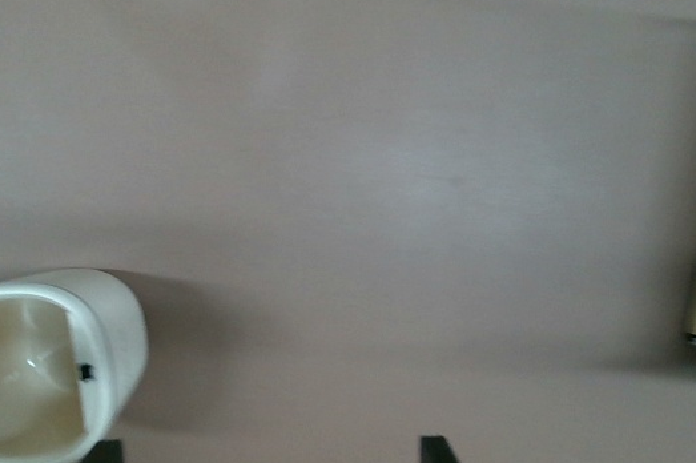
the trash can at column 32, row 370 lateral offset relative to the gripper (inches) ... 8.7 left
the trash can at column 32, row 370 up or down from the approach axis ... down
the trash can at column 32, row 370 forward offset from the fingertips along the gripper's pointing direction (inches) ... 10.2
